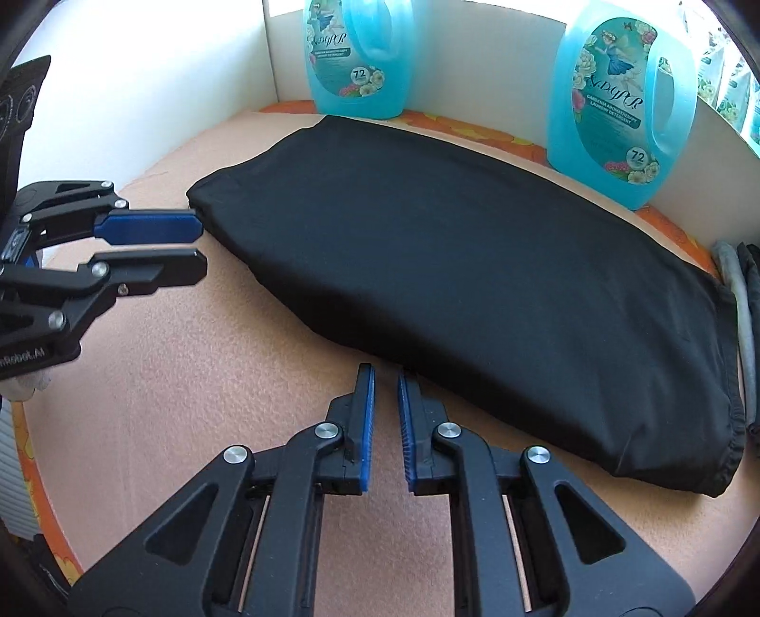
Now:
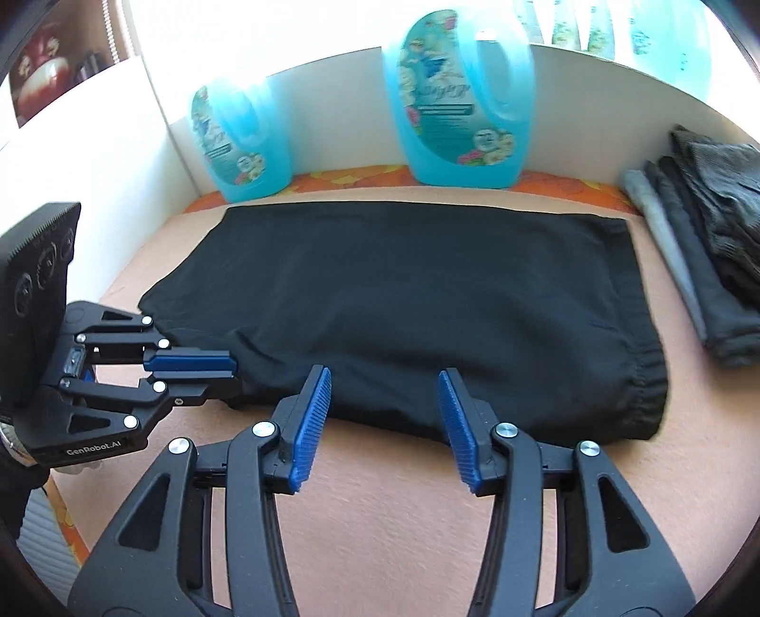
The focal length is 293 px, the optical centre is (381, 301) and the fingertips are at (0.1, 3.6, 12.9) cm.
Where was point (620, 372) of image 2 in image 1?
[727, 433]
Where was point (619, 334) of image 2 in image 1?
[725, 396]
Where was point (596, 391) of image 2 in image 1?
[709, 445]
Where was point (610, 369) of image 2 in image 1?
[723, 427]
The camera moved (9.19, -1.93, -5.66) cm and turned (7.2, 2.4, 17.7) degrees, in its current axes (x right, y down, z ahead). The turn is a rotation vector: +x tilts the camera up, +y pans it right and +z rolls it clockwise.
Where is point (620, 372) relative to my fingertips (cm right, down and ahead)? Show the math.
In image 1: (727, 433)
Lens distortion: too large to triangulate
Estimated depth ≈ 12.0 cm
Right of the camera ≈ 13.5 cm
Down from the camera ≈ 4.0 cm
From the fingertips = (right, down, depth) − fingertips = (13.5, 4.0, 12.0) − (0.1, 3.6, 12.9) = (13.4, 0.4, -0.9) cm
If I closed now, would that point be between the fingertips? no
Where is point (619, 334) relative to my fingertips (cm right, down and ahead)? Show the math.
In image 1: (725, 396)
Lens distortion: too large to triangulate
Estimated depth ≈ 14.1 cm
Right of the camera ≈ 15.4 cm
Down from the camera ≈ 2.1 cm
From the fingertips = (right, down, depth) − fingertips = (15.4, 2.1, 14.1) − (0.1, 3.6, 12.9) = (15.3, -1.5, 1.2) cm
If I closed now, would that point be between the fingertips? no
